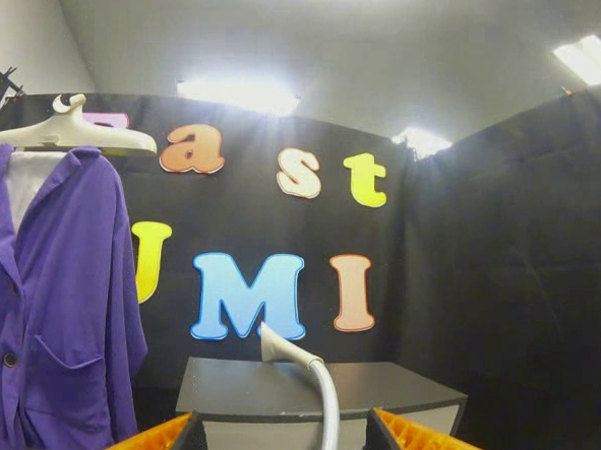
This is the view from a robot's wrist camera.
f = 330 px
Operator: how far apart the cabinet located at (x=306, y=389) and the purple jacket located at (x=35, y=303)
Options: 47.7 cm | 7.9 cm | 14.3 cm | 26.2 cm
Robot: 47.7 cm
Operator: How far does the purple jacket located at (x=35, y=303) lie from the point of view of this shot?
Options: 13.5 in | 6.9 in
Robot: 13.5 in
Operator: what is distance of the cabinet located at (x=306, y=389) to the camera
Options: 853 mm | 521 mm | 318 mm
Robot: 521 mm
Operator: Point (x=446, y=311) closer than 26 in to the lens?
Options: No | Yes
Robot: No
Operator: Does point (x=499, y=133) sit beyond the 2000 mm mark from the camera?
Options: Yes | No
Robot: No
